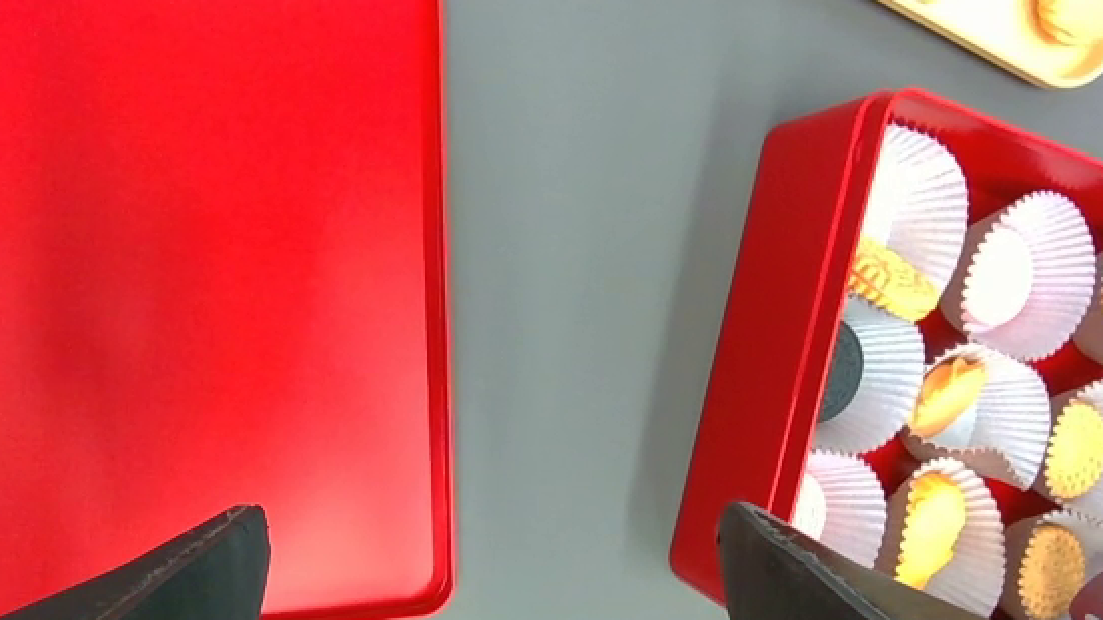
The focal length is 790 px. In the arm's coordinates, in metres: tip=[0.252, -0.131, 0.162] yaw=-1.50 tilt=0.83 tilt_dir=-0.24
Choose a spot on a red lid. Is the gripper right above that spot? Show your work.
Red lid: pixel (139, 171)
Spot straight below the gripper: (366, 438)
Gap right in the picture ≈ -0.074 m
Gap up in the picture ≈ 0.091 m
Picture right, in the arm's axes = (cos(yaw), sin(yaw)) = (cos(-1.50), sin(-1.50)) = (0.071, -0.997)
Picture up, in the arm's axes = (-sin(yaw), cos(yaw)) = (0.997, 0.071)
Move = gap right × picture right + gap up × picture up = -0.074 × (0.071, -0.997) + 0.091 × (0.997, 0.071) = (0.085, 0.080) m
Target = tip + move = (0.252, -0.131) + (0.085, 0.080) = (0.337, -0.051) m
Distance to move = √(0.085² + 0.080²) = 0.117 m
Lined up (within 0.02 m)? 0.117 ≥ 0.02, so no
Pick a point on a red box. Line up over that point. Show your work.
Red box: pixel (817, 169)
Spot straight below the gripper: (366, 438)
Gap right in the picture ≈ 0.161 m
Gap up in the picture ≈ 0.099 m
Picture right, in the arm's axes = (cos(yaw), sin(yaw)) = (cos(-1.50), sin(-1.50)) = (0.071, -0.997)
Picture up, in the arm's axes = (-sin(yaw), cos(yaw)) = (0.997, 0.071)
Move = gap right × picture right + gap up × picture up = 0.161 × (0.071, -0.997) + 0.099 × (0.997, 0.071) = (0.110, -0.153) m
Target = tip + move = (0.252, -0.131) + (0.110, -0.153) = (0.362, -0.284) m
Distance to move = √(0.110² + (-0.153)²) = 0.188 m
Lined up already (within 0.02 m)? 0.188 ≥ 0.02, so no
